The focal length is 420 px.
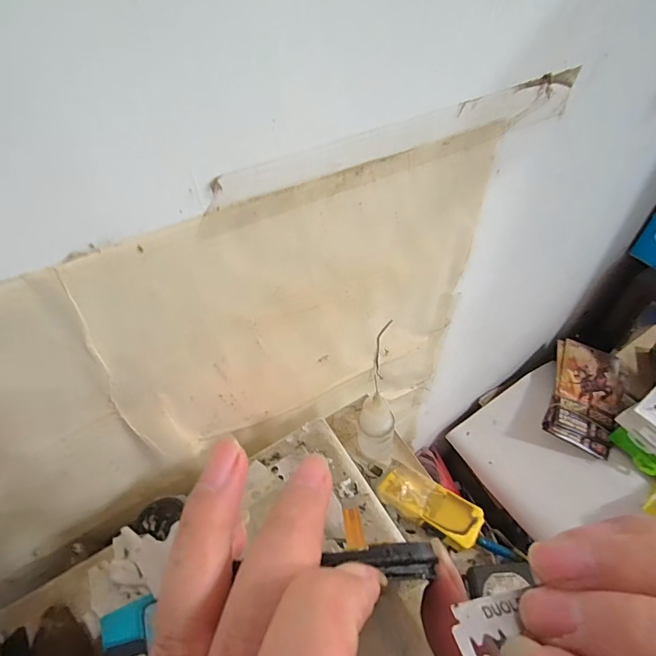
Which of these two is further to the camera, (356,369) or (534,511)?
(534,511)

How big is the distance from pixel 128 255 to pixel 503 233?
2.127 feet

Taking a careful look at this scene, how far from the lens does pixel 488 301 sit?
0.845 m

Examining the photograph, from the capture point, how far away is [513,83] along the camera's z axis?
36.5 cm

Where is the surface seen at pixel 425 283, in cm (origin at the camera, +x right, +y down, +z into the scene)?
(11.6, -5.3, 49.4)

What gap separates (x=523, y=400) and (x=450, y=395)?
15.0 centimetres

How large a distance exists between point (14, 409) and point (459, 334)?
0.755 m

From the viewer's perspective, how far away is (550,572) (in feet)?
0.377

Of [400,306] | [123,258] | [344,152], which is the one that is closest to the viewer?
[123,258]

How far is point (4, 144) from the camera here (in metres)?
0.522

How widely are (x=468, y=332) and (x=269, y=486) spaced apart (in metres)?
0.677

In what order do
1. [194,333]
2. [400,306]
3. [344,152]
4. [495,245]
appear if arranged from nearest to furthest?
[344,152] < [194,333] < [400,306] < [495,245]

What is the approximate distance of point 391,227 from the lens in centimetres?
40.0

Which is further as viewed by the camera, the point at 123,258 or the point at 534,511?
the point at 534,511

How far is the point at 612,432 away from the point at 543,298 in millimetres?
280

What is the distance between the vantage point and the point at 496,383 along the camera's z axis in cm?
93.7

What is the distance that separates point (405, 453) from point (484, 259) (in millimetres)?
484

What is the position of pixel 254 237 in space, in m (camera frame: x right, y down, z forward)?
(-0.058, -0.072, 0.331)

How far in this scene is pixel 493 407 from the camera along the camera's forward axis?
916 millimetres

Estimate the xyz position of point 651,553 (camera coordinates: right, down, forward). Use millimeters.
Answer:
(82, 57, 105)

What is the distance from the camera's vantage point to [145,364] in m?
0.358

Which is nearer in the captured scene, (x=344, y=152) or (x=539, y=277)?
(x=344, y=152)

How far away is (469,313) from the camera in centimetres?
84.9
